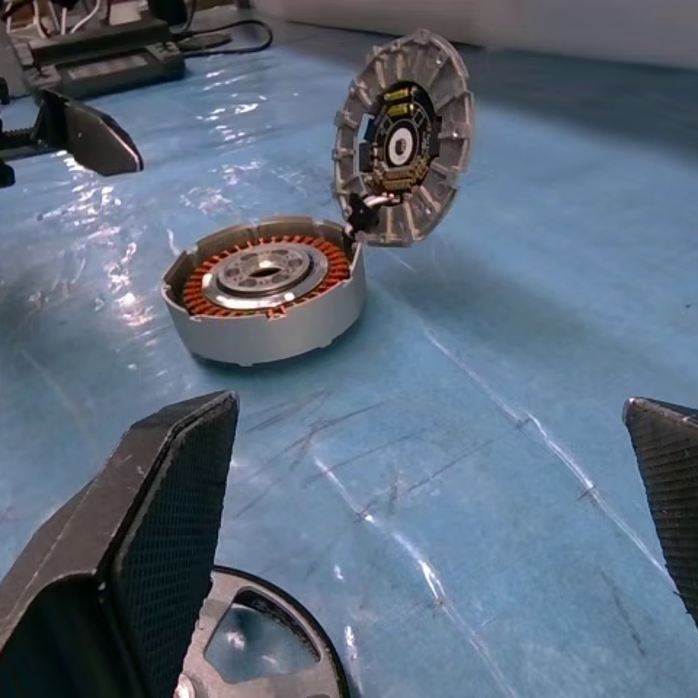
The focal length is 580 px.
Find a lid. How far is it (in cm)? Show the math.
Pixel: (403, 122)
Edge pixels: (394, 245), (412, 33)
Size in pixels = sqrt((412 - 394)**2 + (245 - 33)**2) = 213 px
Physical size ~ 8.8 cm
Depth = focal length * physical size / size in pixels = 580 * 8.8 / 213 = 24.0 cm
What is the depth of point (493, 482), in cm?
19.8
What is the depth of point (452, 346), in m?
0.261
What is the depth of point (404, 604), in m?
0.167
